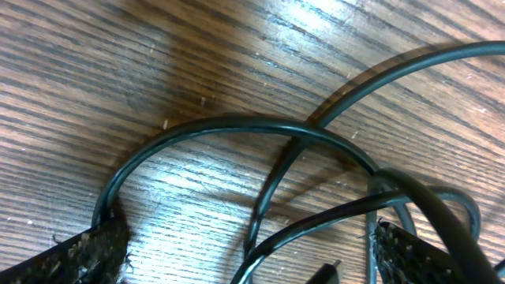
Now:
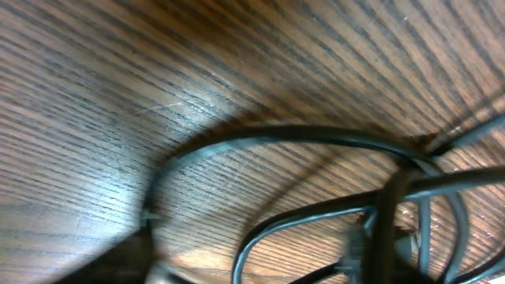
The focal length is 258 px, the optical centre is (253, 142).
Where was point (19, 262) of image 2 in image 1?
out of view
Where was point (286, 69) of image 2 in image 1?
out of view
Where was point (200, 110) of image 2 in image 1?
out of view
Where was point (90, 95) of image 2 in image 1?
out of view
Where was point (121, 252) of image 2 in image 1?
on the gripper
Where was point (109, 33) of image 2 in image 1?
out of view
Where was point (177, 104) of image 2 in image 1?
out of view
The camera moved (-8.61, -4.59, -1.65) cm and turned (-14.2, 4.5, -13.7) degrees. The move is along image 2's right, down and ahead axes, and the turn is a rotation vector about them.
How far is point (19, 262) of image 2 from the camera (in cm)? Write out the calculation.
In image 1: out of view, so can't triangulate
Depth ≈ 11.0 cm
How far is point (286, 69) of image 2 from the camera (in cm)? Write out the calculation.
In image 1: out of view, so can't triangulate
Depth ≈ 6.3 cm
